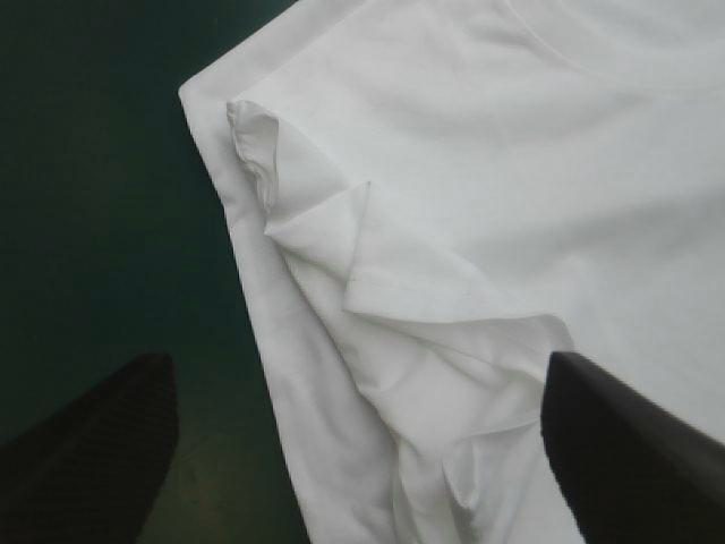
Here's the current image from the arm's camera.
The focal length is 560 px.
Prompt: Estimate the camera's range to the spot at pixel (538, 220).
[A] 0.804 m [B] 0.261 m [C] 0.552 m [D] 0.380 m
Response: [B]

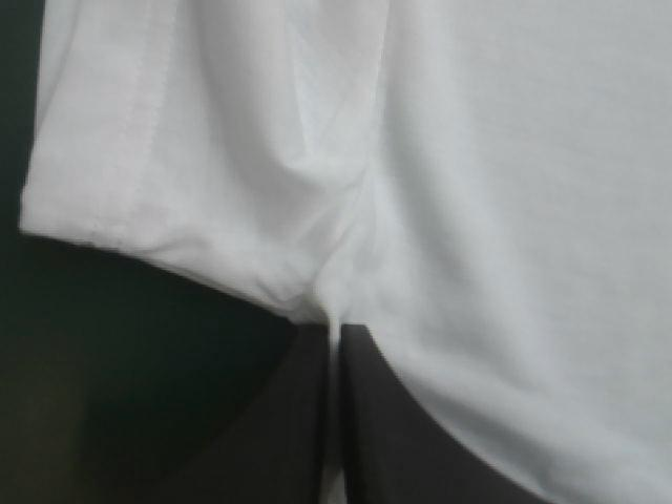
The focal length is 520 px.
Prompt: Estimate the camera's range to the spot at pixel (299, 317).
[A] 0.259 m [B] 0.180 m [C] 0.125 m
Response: [C]

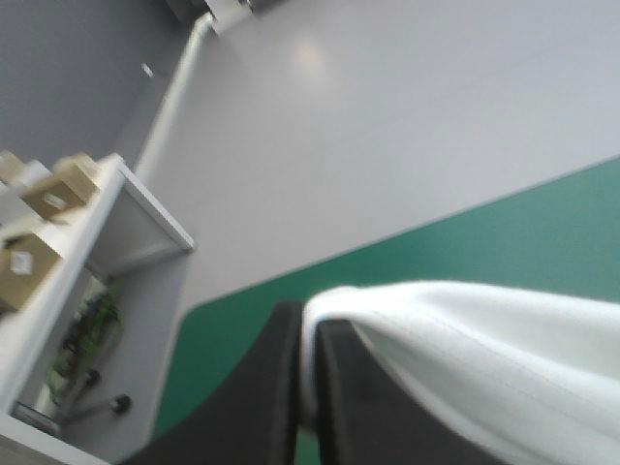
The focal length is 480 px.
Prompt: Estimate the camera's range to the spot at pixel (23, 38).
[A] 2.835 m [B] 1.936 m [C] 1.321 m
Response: [A]

